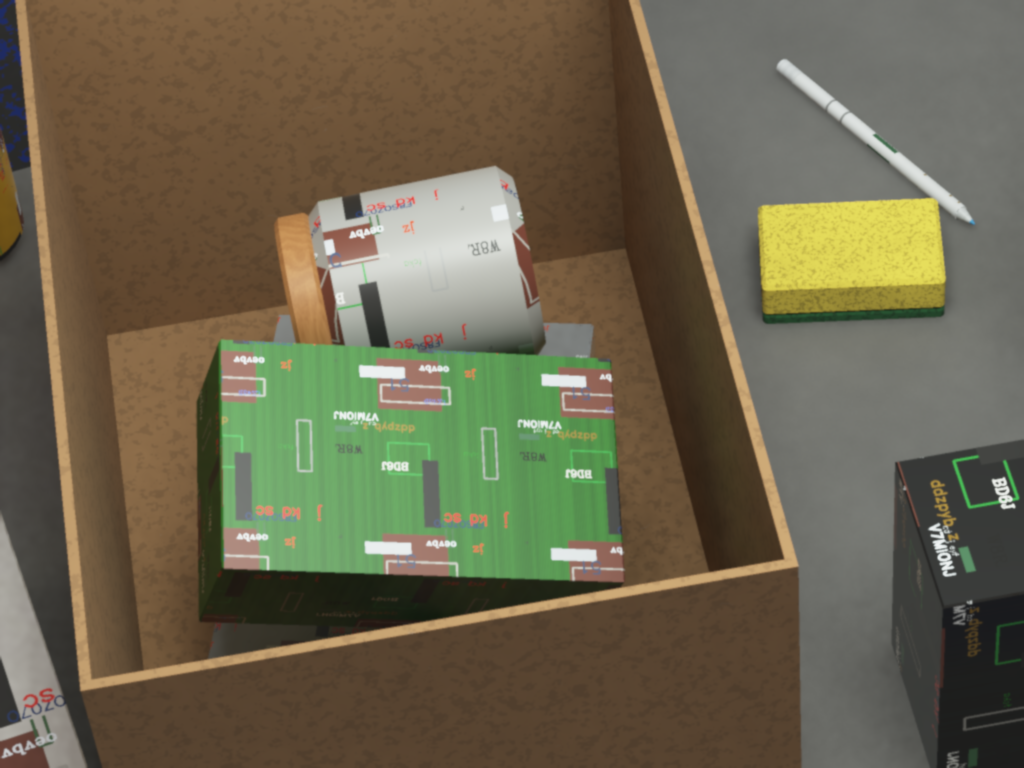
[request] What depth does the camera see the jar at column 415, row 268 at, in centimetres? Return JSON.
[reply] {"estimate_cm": 139}
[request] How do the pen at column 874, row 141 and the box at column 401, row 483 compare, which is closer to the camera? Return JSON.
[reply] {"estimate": "box"}
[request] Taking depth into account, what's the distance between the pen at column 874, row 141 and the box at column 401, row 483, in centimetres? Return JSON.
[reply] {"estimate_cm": 40}
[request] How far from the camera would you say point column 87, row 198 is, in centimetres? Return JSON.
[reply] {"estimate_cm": 154}
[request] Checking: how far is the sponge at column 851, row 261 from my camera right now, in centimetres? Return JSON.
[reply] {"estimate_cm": 157}
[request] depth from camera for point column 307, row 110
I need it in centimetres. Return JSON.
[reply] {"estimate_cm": 152}
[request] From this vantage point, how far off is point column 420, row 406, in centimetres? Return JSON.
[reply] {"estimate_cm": 137}
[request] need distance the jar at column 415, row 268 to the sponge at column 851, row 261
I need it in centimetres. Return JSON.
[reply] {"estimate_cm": 27}
